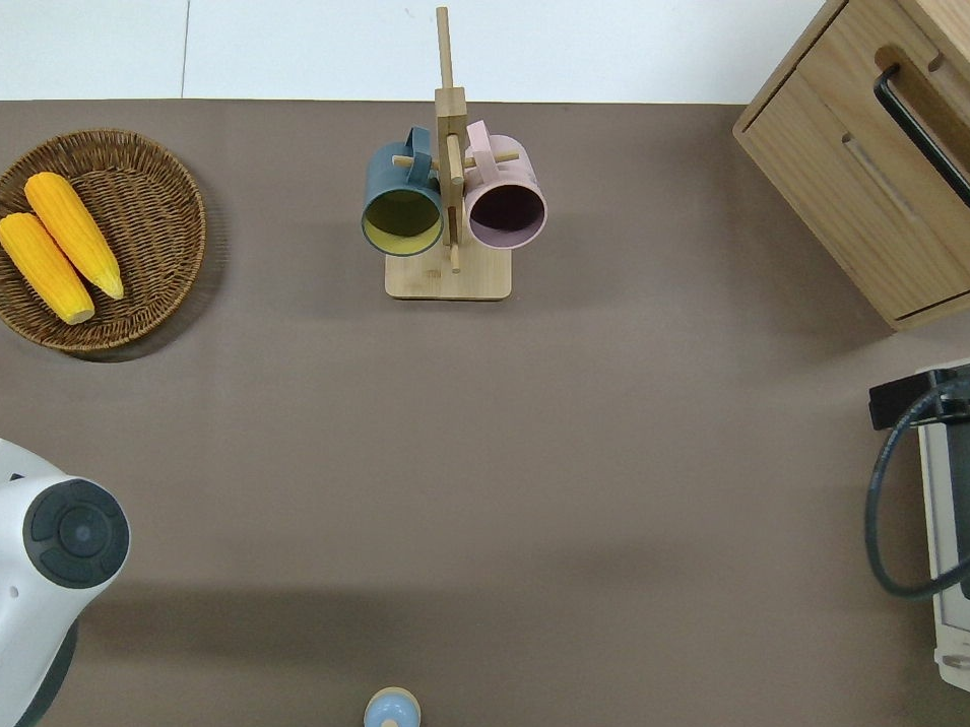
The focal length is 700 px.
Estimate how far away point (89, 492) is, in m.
0.45
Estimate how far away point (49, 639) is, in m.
0.43
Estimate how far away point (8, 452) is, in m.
0.56
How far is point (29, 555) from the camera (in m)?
0.41
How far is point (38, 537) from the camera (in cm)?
41.6
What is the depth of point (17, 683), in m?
0.41
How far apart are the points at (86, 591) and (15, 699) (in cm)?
6.8
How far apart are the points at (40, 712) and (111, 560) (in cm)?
9.8
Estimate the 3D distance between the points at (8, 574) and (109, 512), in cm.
6.4
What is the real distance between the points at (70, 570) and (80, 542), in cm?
1.8
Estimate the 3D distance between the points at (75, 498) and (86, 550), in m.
0.03
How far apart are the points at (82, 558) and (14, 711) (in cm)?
9.2
